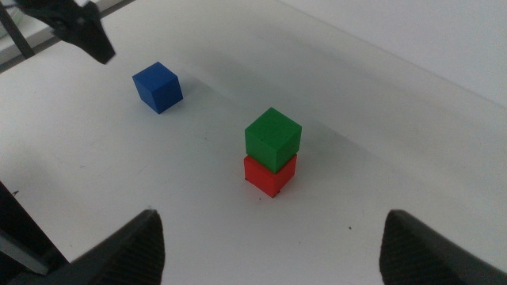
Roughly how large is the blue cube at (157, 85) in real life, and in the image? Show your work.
True span ≈ 7.0 cm
Edge pixels: (147, 67), (170, 107)
Span in the image = √((170 - 147)² + (107 - 67)²) = 46 px
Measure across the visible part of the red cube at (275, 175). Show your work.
True span ≈ 6.5 cm
Edge pixels: (245, 176), (293, 175)
Span in the image = √((293 - 245)² + (176 - 175)²) = 48 px
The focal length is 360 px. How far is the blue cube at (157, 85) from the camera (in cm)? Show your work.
Distance = focal length × true span / span in the image = 360 × 7.0 / 46 = 54.8 cm
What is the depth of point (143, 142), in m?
0.537
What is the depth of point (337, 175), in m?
0.498
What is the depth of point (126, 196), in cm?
48.2
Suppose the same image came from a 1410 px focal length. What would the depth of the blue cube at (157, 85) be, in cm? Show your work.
Distance = focal length × true span / span in the image = 1410 × 7.0 / 46 = 214.6 cm
